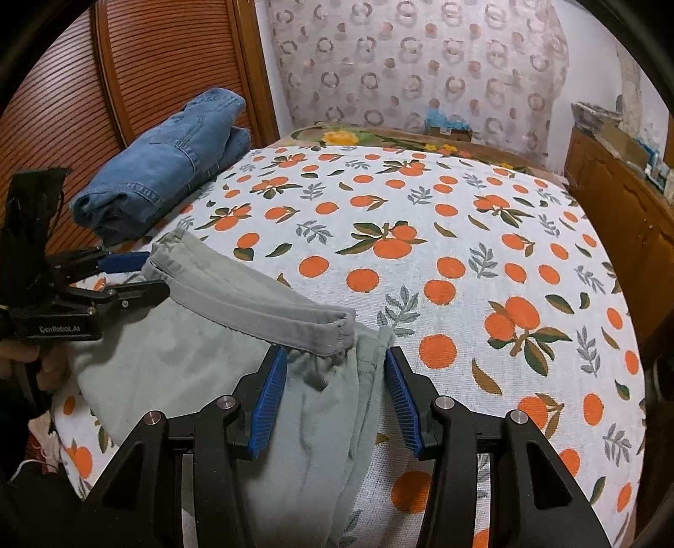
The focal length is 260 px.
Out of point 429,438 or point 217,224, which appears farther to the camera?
point 217,224

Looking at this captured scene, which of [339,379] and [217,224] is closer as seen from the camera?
[339,379]

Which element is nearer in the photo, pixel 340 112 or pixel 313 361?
pixel 313 361

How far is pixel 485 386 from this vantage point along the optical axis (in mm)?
132

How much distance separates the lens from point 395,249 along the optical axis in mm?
210

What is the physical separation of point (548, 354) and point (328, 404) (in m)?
0.146

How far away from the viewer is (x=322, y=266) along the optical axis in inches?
8.21

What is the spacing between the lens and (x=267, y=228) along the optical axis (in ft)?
0.834

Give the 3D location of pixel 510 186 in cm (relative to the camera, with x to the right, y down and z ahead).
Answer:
(23.1, -14.1, 26.3)

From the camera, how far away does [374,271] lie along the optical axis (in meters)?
0.198

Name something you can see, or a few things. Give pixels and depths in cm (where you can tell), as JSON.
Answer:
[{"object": "orange-print cloth", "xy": [464, 253], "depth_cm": 19.9}, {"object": "wooden louvered panel", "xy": [169, 63]}]

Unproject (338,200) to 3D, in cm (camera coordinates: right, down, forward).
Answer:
(1.5, -10.2, 26.6)

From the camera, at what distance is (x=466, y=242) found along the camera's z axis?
0.678 ft

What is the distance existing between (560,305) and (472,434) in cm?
16.8

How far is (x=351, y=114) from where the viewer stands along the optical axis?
5.181 feet

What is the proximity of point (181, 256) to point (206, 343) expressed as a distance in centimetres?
10.5

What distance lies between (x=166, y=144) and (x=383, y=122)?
1713 mm

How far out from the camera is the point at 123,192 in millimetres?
254
